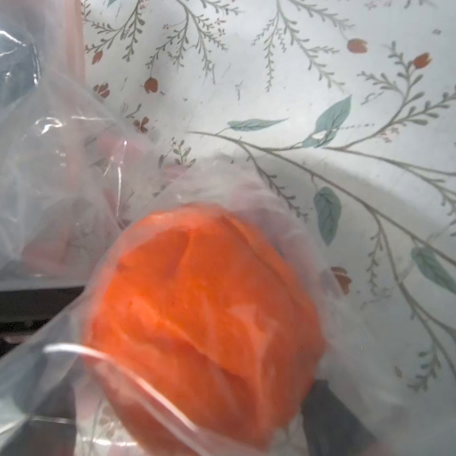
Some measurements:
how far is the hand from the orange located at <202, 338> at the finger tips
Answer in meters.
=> around 0.027 m
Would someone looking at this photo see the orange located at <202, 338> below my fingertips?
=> no
